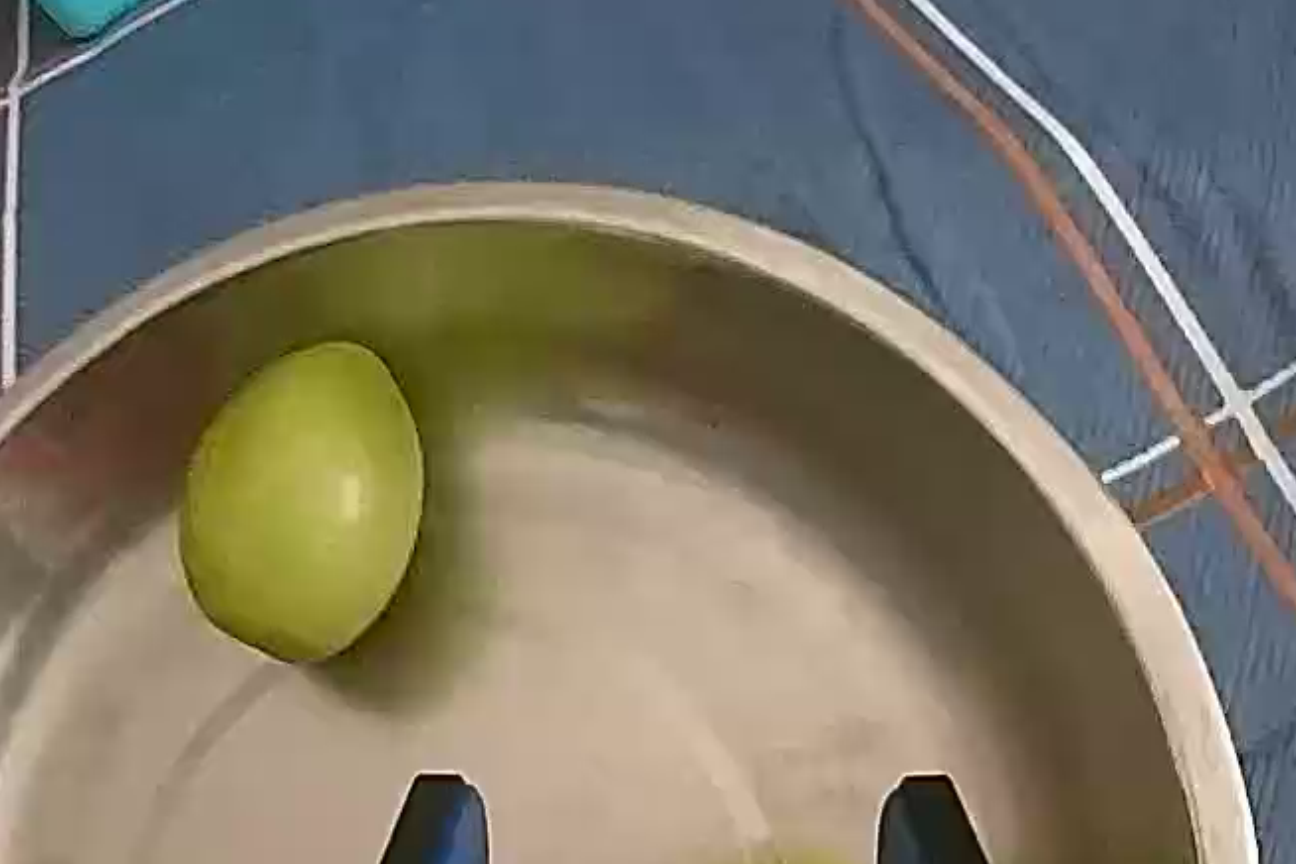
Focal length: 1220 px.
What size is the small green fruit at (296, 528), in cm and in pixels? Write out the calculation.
True span ≈ 5.1 cm
Edge pixels: (271, 655), (334, 344)
Apparent span = √((334 - 271)² + (655 - 344)²) = 317 px
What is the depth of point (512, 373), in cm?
20.2
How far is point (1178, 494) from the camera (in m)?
0.178
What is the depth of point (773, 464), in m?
0.188
